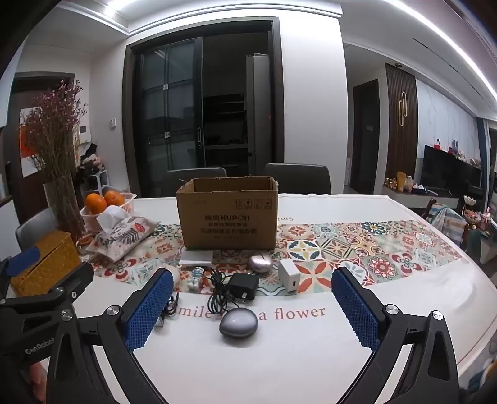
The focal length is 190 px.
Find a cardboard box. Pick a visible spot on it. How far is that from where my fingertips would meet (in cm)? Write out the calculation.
Where the fingertips would meet: pixel (253, 267), depth ~ 12.9 cm
Cardboard box: pixel (223, 213), depth ~ 41.9 cm
Forward = object depth - fingertip depth = 41.9 - 12.9 = 29.0 cm
Right of the fingertips ~ -6.3 cm
Down from the fingertips ~ -3.7 cm
Distance = sqrt(forward**2 + right**2 + down**2) = sqrt(29.0**2 + (-6.3)**2 + (-3.7)**2) = 29.9 cm
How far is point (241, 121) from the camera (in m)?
3.05
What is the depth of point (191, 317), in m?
0.28
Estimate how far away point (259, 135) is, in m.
1.71
